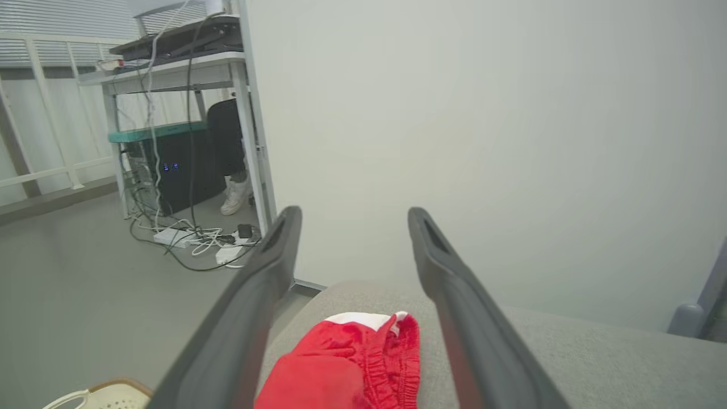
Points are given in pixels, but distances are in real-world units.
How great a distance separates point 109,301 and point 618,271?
1.583 m

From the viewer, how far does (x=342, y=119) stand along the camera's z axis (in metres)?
0.669

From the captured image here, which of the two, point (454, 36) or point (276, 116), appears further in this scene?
point (276, 116)

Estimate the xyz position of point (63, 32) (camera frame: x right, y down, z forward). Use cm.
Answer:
(-207.1, -113.7, 178.2)

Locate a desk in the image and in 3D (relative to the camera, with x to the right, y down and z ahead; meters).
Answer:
(171, 71), at (-0.713, -0.466, 1.013)

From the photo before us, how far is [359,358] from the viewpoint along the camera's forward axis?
10.45 inches

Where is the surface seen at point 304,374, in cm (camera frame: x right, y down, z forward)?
(-5.0, 14.9, 23.2)

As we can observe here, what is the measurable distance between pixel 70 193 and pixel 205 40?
2.161 m

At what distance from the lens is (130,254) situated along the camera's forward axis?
1347mm

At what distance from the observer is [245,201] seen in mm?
1819

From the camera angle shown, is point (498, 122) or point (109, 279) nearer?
point (498, 122)

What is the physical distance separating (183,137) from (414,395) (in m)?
1.892

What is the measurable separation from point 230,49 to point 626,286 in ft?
3.919

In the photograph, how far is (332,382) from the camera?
0.706 feet

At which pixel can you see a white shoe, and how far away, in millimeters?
[232,201], 1746 millimeters

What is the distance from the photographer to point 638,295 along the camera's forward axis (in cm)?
53.6

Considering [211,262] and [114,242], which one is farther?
[114,242]

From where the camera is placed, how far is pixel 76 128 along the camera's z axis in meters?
2.125

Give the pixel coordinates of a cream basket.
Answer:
[108,395]

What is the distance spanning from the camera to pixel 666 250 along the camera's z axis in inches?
19.43
